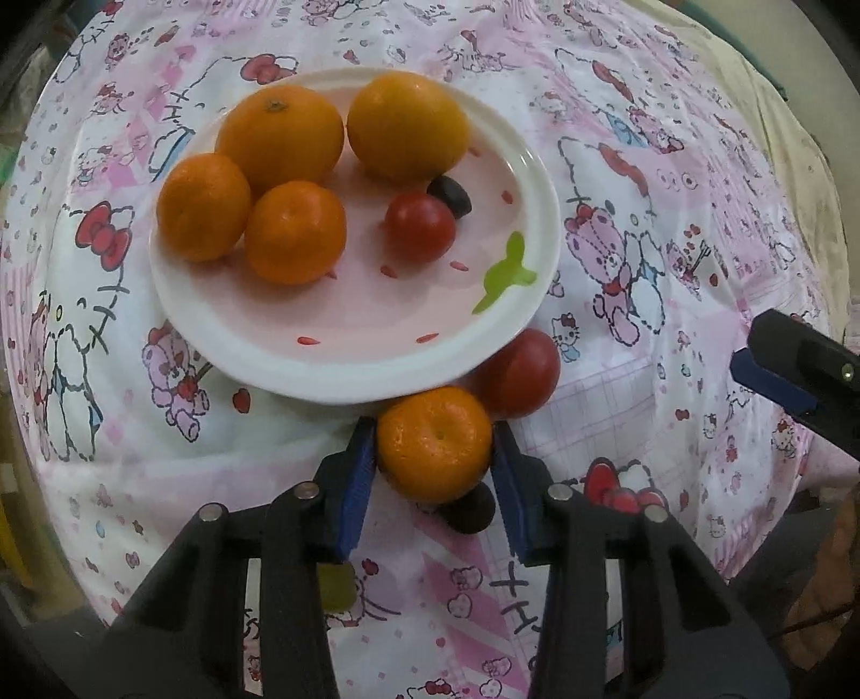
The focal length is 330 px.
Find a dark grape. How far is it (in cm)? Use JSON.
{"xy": [450, 197], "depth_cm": 14.7}
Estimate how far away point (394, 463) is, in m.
0.10
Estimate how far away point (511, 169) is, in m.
0.16
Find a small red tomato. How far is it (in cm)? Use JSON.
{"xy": [421, 227], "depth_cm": 13.4}
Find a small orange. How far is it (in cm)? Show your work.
Pixel: (434, 444)
Opposite edges: (378, 464), (491, 431)
Size in pixels = sqrt((491 - 378)^2 + (464 - 431)^2) = 118 px
Actual size ≈ 4.0 cm
Depth = focal length * actual size / size in pixels = 330 * 4.0 / 118 = 11.2 cm
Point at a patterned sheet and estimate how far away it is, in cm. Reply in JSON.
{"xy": [645, 226], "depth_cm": 17.3}
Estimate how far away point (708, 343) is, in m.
0.17
